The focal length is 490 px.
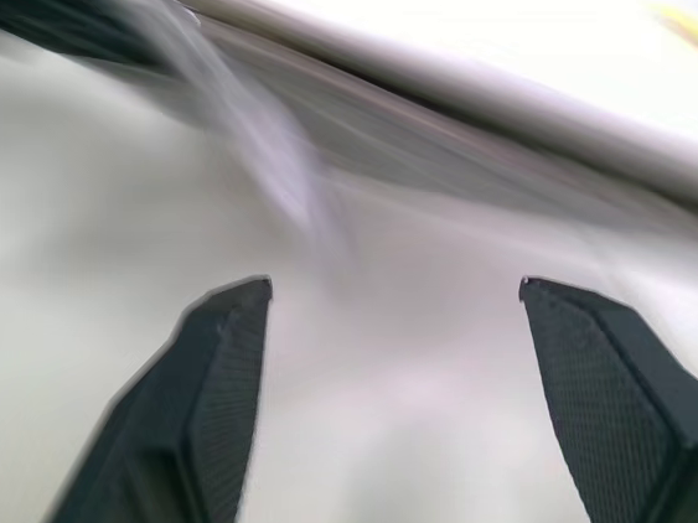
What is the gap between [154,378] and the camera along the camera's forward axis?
0.06 m

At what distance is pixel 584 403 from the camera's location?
0.07m

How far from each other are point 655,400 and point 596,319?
16 millimetres

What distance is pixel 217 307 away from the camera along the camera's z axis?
0.258 feet

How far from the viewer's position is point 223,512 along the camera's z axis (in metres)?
0.07

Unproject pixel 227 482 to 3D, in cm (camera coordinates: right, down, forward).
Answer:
(-1.7, 3.1, 6.9)

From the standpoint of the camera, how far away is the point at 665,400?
0.198 ft

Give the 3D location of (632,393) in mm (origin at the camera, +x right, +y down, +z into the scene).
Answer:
(37, 17, 63)

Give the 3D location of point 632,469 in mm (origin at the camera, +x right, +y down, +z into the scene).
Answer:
(37, 27, 64)

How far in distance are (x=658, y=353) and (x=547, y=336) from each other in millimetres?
24

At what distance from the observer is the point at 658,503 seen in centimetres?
6.0

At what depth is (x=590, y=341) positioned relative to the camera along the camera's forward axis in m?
0.07

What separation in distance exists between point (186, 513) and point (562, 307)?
0.215 ft

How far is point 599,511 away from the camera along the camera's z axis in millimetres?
71

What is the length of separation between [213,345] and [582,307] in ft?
0.19

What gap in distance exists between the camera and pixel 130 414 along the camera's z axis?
0.198ft
